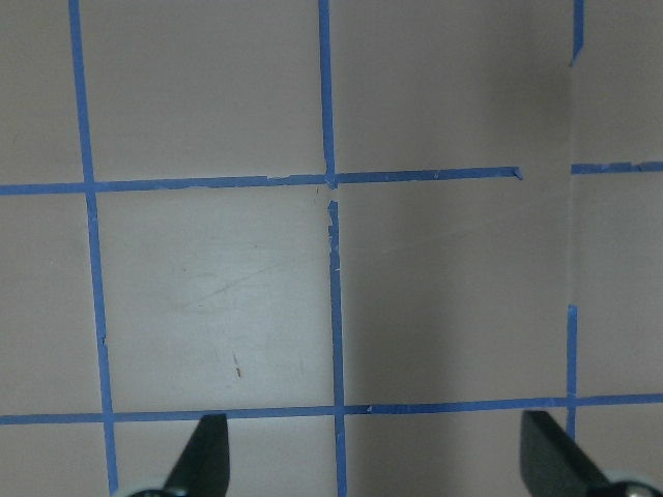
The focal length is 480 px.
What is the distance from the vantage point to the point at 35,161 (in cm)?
46.9

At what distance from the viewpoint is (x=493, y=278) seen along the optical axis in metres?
0.482

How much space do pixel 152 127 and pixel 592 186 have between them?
0.434 meters

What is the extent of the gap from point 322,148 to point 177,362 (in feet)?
0.863

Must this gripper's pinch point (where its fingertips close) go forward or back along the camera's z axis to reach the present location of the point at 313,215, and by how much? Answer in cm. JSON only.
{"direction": "forward", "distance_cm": 31.5}

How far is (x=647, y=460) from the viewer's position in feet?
1.650

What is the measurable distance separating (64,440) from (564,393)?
0.523m

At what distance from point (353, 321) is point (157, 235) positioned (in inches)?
8.43

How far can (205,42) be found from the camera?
0.457 metres

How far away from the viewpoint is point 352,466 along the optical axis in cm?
50.3

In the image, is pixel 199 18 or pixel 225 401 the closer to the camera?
pixel 199 18

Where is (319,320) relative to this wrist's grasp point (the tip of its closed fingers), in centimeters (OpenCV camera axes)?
(-2.9, 1.6, 32.6)

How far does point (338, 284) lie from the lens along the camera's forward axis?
483 mm

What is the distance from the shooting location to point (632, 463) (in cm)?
50.3

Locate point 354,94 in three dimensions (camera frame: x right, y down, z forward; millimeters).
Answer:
(18, -148, 463)

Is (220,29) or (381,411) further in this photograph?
(381,411)

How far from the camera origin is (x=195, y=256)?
1.573ft

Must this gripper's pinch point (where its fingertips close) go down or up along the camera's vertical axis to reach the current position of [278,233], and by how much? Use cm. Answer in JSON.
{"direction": "up", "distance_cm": 7.3}

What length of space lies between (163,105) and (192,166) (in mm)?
64

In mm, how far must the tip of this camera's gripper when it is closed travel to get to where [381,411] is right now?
355

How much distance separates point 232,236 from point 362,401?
215 millimetres

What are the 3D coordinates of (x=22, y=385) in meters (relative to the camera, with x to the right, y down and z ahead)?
(-0.325, 0.143, 0.493)

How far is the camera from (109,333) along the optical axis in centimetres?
48.8

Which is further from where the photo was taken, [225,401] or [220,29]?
[225,401]

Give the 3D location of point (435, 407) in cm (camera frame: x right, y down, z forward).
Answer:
(10.3, 16.5, 49.6)
